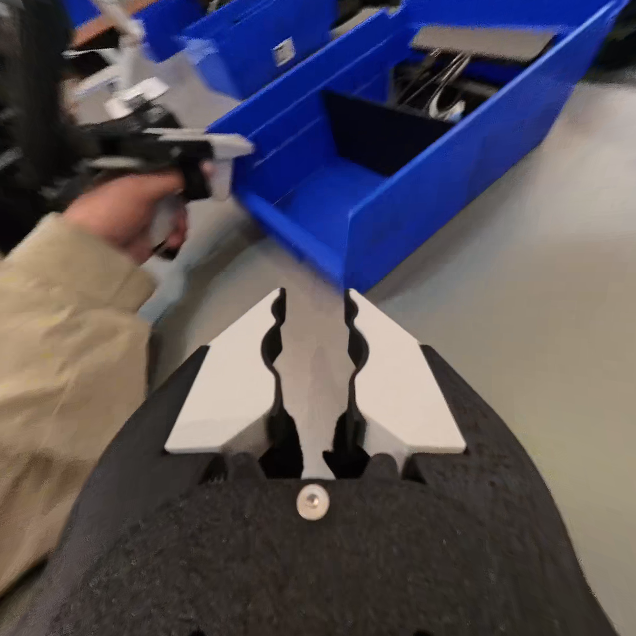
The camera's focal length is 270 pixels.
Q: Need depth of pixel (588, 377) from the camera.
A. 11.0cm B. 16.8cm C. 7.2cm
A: B
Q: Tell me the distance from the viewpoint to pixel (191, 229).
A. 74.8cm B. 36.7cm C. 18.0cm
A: B
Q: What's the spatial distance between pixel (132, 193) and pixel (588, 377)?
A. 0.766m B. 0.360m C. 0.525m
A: B
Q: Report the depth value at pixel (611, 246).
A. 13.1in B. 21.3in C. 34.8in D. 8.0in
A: D
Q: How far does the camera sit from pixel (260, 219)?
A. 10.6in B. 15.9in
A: A
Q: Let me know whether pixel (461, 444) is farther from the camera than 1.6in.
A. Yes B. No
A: A
